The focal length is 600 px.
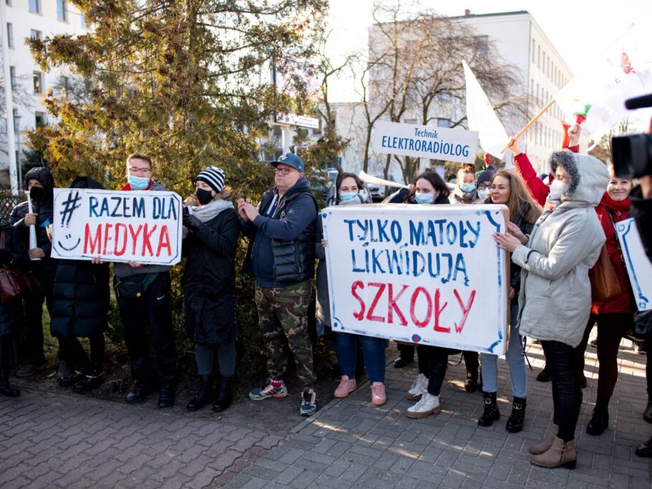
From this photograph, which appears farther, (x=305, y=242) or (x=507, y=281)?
(x=305, y=242)

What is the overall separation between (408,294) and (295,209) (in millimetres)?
1192

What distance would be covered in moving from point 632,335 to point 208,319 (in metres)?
3.48

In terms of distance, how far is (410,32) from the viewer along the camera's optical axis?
2158 cm

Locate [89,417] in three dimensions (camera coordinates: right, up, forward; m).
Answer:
(-2.05, -1.50, 5.20)

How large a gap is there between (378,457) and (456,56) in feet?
64.5

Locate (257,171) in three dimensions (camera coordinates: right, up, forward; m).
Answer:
(-0.72, 0.77, 6.29)

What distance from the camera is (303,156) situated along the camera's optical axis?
649cm

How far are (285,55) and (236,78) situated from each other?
0.62 meters

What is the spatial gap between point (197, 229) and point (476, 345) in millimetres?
2416

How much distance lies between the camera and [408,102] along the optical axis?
23032 millimetres

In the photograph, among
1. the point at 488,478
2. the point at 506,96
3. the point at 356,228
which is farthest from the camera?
the point at 506,96

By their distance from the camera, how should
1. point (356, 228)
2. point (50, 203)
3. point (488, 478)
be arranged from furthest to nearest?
point (50, 203), point (356, 228), point (488, 478)

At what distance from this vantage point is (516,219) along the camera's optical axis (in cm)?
473

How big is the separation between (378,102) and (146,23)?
57.2 ft

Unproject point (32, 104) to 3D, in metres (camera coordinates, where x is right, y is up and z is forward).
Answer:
(-20.76, 9.86, 42.45)

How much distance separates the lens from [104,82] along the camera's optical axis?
6712 mm

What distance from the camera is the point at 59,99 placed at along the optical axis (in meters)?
7.04

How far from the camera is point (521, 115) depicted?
24588 mm

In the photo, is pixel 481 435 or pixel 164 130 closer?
pixel 481 435

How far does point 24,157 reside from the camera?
35.9 m

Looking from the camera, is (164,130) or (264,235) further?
(164,130)

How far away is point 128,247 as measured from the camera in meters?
5.24
